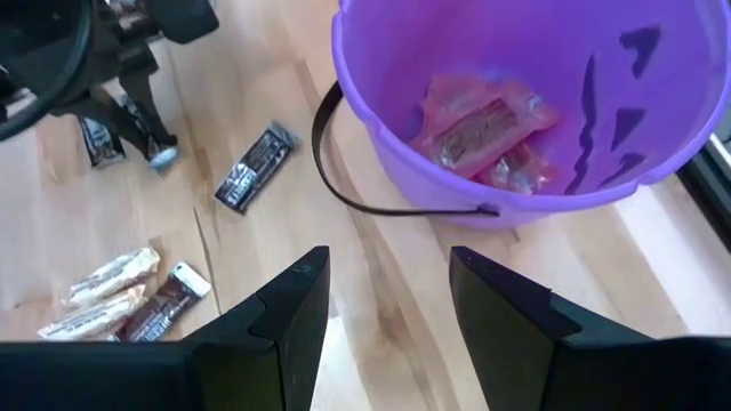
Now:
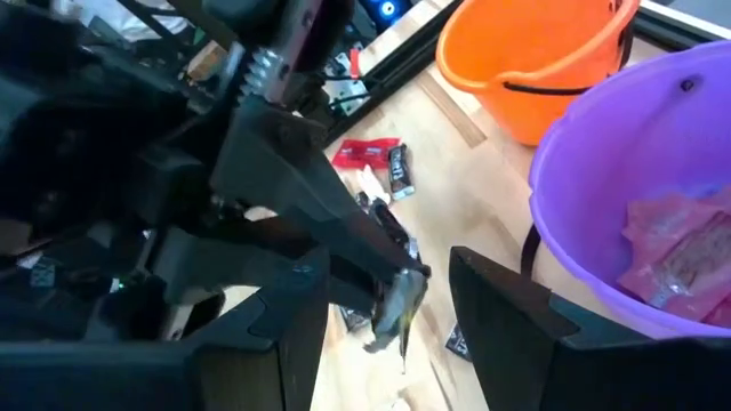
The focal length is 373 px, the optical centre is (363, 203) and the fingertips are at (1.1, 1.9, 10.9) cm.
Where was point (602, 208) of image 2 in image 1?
[409, 71]
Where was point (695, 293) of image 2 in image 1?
[458, 167]
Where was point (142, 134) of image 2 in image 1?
out of view
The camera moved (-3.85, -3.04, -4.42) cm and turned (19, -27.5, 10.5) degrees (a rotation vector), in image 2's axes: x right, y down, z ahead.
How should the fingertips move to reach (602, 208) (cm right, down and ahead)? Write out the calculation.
In image 1: (409, 71)
Lens distortion: small
Corrected for the turn = (409, 71) rotated by (-19, 27.5, -10.5) degrees = (590, 166)
Shift in y = 166 − 208 = -42 px
Pixels from centre = 166 − 203 = -37 px
Depth = (focal length × move down − pixels from centre × move ahead) / shift = (373 × (-3.04) − (-37) × (-4.42)) / (-42) = (-1133.92 − 163.54) / (-42) = -1297.46 / (-42) = 30.9 cm
Right of the camera ≈ 20.0 cm
Down from the camera ≈ 0.4 cm
From the fingertips = (right, down, depth) − fingertips = (20.0, 0.4, 30.9) − (1.1, 1.9, 10.9) = (18.9, -1.5, 20.0) cm
Between the fingers? no
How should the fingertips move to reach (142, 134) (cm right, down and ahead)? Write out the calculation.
In image 1: out of view, so can't triangulate
Estimated depth ≈ 12.5 cm
Right of the camera = (x − centre x) × depth / focal length = (142 − 363) × 12.5 / 373 = -7.4 cm
Down from the camera = (y − centre y) × depth / focal length = (134 − 203) × 12.5 / 373 = -2.3 cm
From the fingertips = (right, down, depth) − fingertips = (-7.4, -2.3, 12.5) − (1.1, 1.9, 10.9) = (-8.5, -4.2, 1.6) cm
Between the fingers? no
